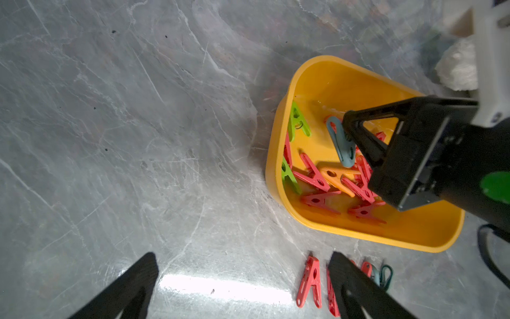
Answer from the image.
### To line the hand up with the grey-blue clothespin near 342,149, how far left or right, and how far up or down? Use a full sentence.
Depth aside, aligning with the grey-blue clothespin near 342,149 needs a move of 10.7 centimeters to the right and 0.8 centimeters up.

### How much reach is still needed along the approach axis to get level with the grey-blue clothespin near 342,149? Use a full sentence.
In the pointing direction, the distance still to close between the jaws and the grey-blue clothespin near 342,149 is 12.1 centimeters.

